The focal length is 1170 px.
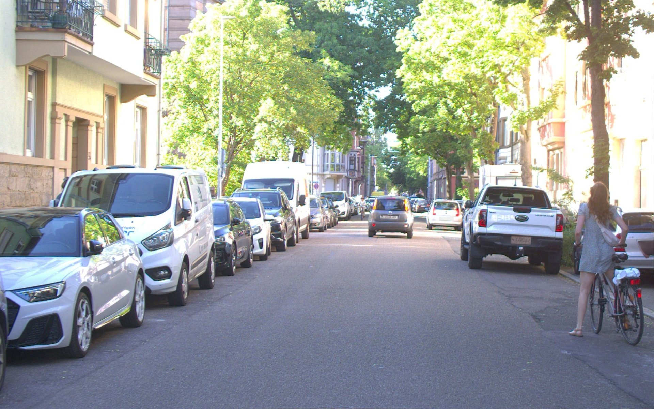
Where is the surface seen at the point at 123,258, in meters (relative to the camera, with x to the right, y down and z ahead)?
(-2.17, 0.62, 12.57)

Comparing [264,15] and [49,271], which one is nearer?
[49,271]

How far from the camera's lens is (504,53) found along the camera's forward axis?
38989mm

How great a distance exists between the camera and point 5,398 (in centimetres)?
888

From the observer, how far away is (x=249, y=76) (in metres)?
56.2

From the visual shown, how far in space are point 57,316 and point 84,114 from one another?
54.6 feet

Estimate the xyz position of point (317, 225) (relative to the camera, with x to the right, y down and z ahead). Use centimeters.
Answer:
(-26, 88, 4088)

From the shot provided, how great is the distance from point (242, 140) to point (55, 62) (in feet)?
103

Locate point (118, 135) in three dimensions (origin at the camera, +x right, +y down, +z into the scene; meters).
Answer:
(-5.49, -1.72, 30.97)

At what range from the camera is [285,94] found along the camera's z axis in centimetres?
5501

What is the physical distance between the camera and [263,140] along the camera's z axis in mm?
53988

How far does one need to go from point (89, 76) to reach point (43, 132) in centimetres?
283

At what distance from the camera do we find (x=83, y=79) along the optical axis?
2649cm

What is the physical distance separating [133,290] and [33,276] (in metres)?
2.36

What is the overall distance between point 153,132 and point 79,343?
24.6m

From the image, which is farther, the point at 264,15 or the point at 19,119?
the point at 264,15

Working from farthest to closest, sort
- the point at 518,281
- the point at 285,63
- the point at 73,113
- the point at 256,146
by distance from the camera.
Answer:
the point at 256,146, the point at 285,63, the point at 73,113, the point at 518,281

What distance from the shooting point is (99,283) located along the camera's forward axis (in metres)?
11.4

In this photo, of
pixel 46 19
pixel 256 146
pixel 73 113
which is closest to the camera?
pixel 46 19

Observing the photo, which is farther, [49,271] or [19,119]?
[19,119]

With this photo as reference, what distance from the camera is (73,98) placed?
84.5 feet

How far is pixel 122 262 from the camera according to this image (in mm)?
12398

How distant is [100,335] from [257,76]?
42.9 meters
